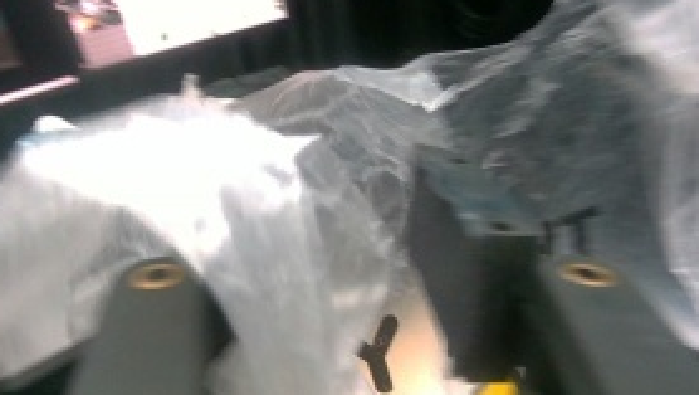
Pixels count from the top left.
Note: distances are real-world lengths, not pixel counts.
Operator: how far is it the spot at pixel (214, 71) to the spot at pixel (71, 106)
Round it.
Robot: That's roughly 0.4 metres.
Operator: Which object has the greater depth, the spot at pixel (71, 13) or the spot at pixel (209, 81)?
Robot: The spot at pixel (209, 81) is farther.
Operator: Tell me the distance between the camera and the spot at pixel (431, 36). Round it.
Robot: Somewhere near 1.5 metres.
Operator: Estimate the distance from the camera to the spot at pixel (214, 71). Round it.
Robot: Approximately 1.6 metres.
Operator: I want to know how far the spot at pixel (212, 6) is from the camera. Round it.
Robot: Roughly 1.5 metres from the viewpoint.
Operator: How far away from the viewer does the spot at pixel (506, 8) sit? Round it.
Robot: Depth: 1.3 metres.
